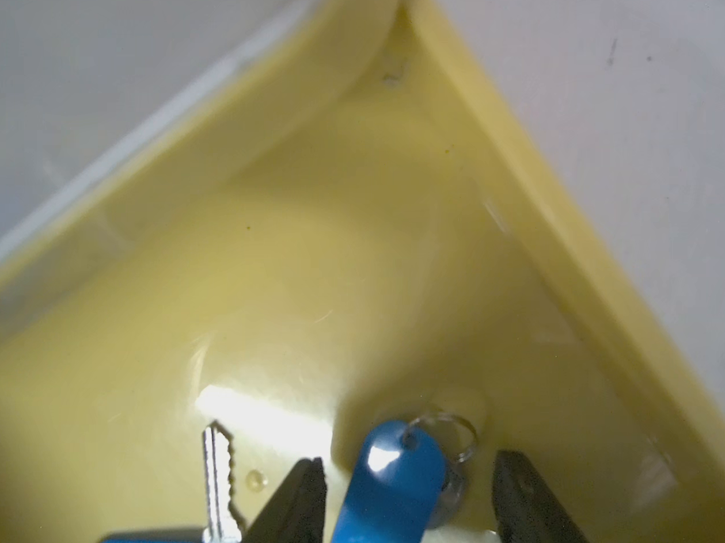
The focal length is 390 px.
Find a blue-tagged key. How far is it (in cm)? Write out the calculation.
Pixel: (399, 471)
Edge pixels: (347, 492), (429, 520)
Span in pixels = √((429 - 347)² + (520 - 492)²) = 87 px
Actual span ≈ 2.1 cm
Depth = focal length × actual span / span in pixels = 390 × 2.1 / 87 = 9.4 cm
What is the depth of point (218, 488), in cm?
10.8
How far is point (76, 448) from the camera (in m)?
0.114
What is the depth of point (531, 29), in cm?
9.9
